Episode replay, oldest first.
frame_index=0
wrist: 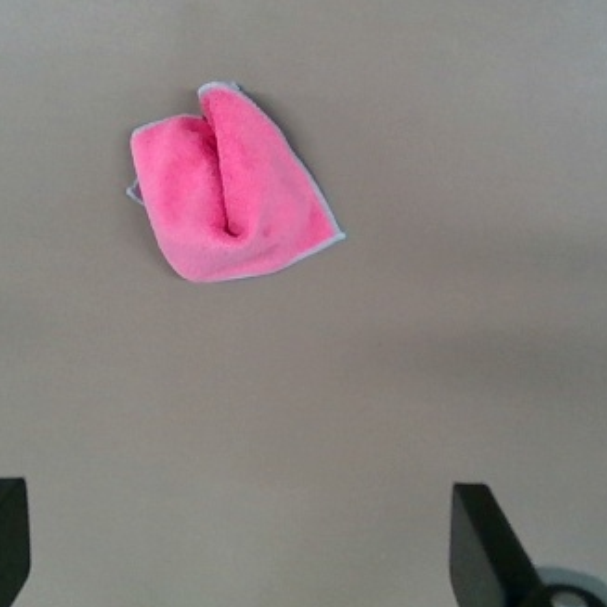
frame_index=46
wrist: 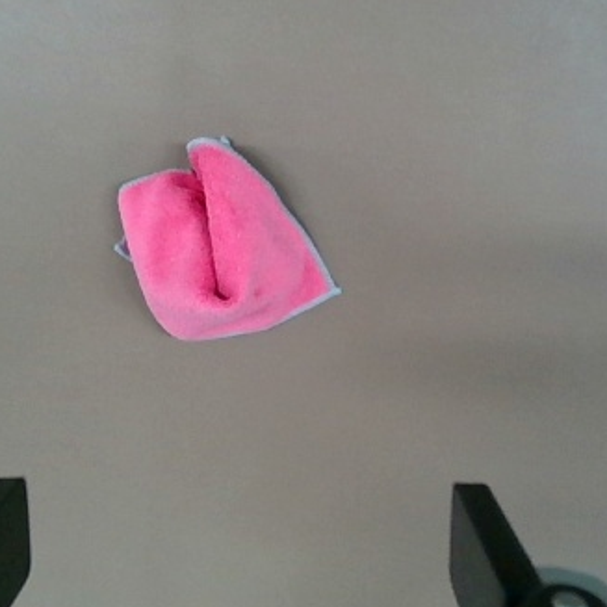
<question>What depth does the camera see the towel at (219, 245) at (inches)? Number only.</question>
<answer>19</answer>
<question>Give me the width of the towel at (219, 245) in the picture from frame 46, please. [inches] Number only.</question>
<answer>5</answer>
